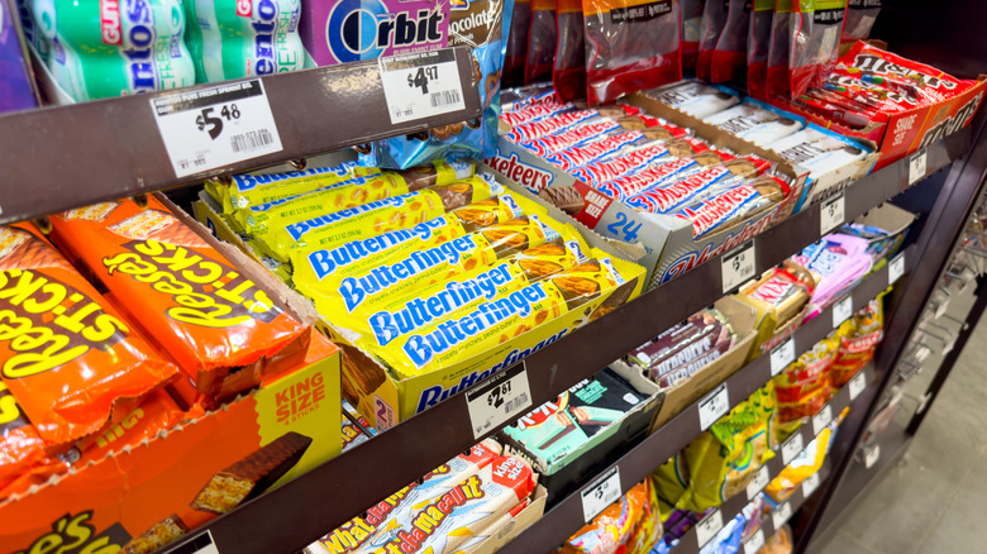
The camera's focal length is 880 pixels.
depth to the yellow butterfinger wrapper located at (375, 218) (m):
0.648
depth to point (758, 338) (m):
0.899
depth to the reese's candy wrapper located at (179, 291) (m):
0.439
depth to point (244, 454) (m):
0.438
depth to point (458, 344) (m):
0.550
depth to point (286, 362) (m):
0.433
